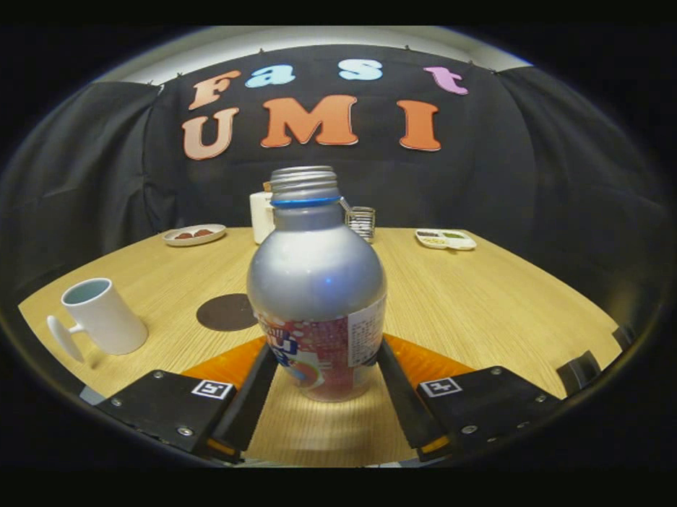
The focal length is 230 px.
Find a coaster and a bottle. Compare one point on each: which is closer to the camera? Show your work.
Coaster: at (225, 314), depth ≈ 30.3 cm
Bottle: at (315, 280), depth ≈ 9.2 cm
Comparison: 9.2 < 30.3
Closer to the camera: bottle
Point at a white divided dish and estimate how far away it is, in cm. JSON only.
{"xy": [437, 238], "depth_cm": 58.8}
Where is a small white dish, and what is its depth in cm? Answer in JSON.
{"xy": [186, 230], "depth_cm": 79.5}
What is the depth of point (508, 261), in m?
0.440
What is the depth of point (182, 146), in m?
0.857
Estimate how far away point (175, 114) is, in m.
0.782
